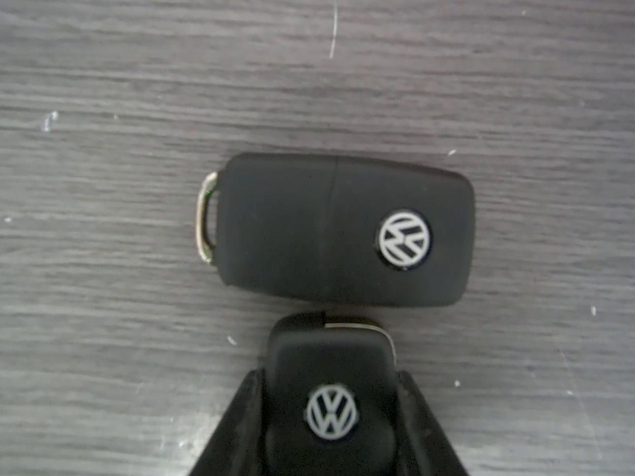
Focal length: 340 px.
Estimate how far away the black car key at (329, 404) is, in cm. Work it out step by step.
Real size ≈ 3.1 cm
Edge pixels: (264, 404), (396, 405)
Size in the image = √((396 − 264)² + (405 − 404)²) = 132 px
Depth = focal length × real size ÷ size in the image = 340 × 3.1 ÷ 132 = 8.0 cm
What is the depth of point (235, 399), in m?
0.081
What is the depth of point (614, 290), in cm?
9.7
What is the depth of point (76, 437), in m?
0.096
